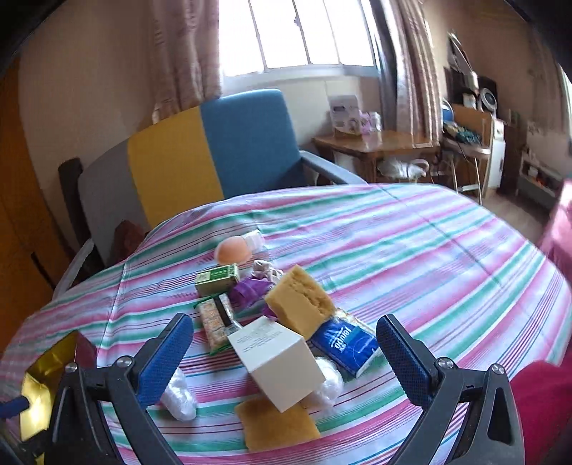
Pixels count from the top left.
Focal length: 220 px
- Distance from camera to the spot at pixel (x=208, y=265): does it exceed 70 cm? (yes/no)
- No.
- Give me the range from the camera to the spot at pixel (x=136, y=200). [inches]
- That's 31.9 in.
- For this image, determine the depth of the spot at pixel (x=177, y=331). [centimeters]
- I'd say 9.1 cm.
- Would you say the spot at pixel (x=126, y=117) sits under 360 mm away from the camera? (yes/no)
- No.
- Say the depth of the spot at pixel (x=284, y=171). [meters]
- 0.917 m.
